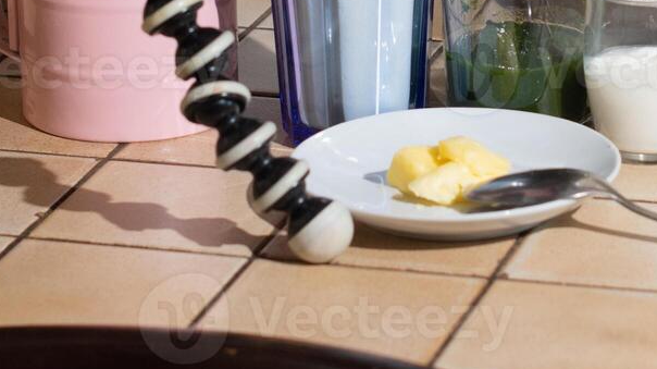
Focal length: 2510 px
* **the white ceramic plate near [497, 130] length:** 14.5 centimetres
